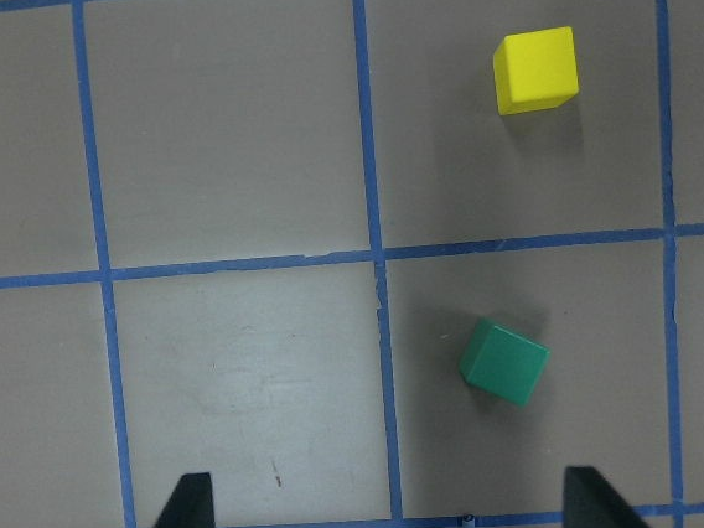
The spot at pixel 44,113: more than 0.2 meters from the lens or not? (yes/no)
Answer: Yes.
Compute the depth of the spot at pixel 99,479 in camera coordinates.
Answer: 0.510 meters.
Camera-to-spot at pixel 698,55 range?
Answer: 0.472 meters.
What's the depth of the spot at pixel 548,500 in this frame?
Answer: 0.497 meters.
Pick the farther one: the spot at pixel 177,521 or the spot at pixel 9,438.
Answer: The spot at pixel 9,438.
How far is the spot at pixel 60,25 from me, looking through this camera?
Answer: 0.488 meters.
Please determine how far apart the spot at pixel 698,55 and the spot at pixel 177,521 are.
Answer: 0.524 meters.
